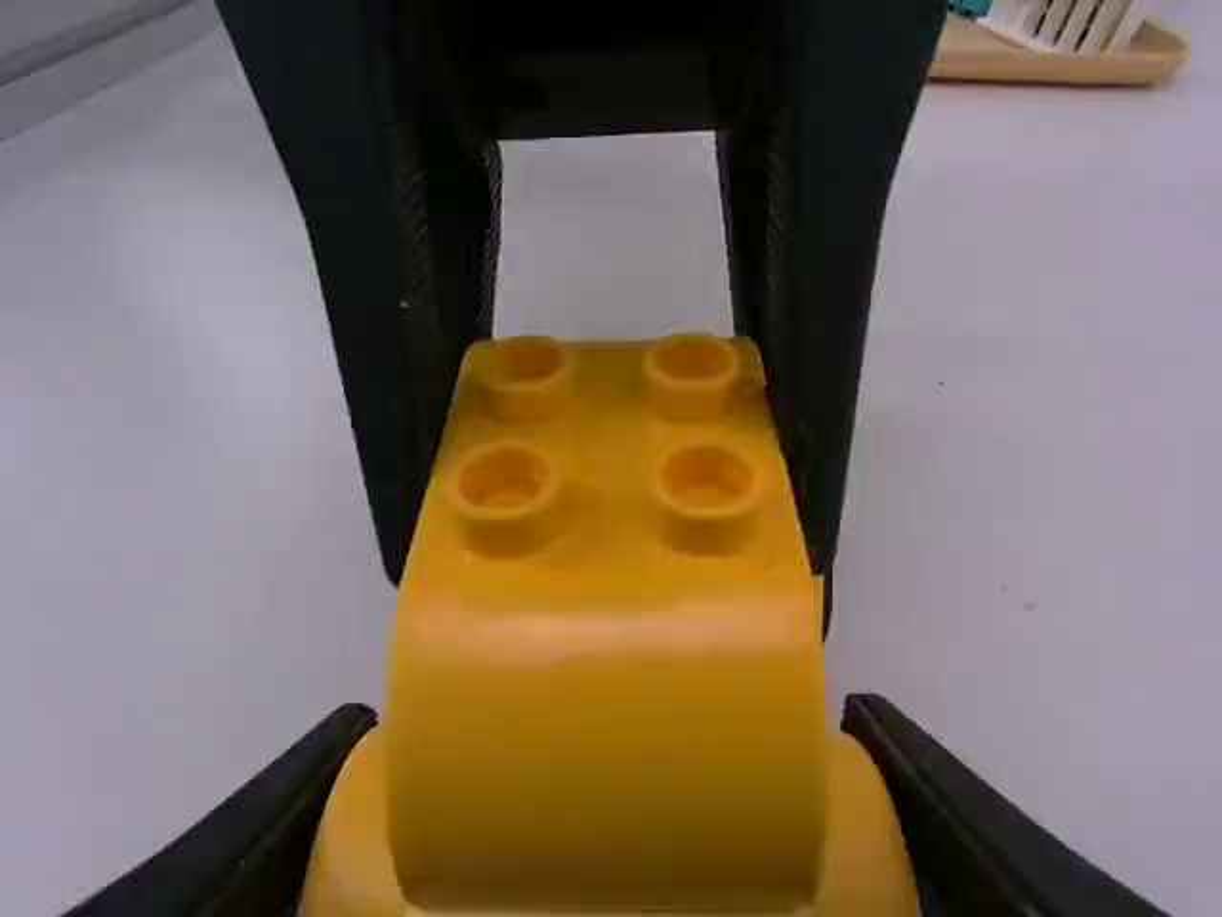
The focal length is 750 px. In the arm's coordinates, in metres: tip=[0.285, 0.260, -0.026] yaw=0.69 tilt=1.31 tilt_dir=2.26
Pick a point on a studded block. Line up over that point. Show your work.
Studded block: at (606, 619)
Spot straight below the gripper: (618, 742)
Offset right in the picture ~ -0.001 m
Offset up in the picture ~ -0.012 m (measured in the arm's xy plane; from this camera angle, the point appears above the landing spot)
Picture right, in the arm's axes = (cos(yaw), sin(yaw)) = (cos(0.69), sin(0.69)) = (0.771, 0.637)
Picture up, in the arm's axes = (-sin(yaw), cos(yaw)) = (-0.637, 0.771)
Move = offset right * picture right + offset up * picture up = -0.001 * (0.771, 0.637) + (-0.012) * (-0.637, 0.771) = (0.007, -0.010) m
Target = tip + move = (0.285, 0.260) + (0.007, -0.010) = (0.292, 0.250) m
Length of the move = sqrt(0.007**2 + (-0.010)**2) = 0.012 m
Lined up to begin with (within 0.02 m)? 0.012 < 0.02, so yes
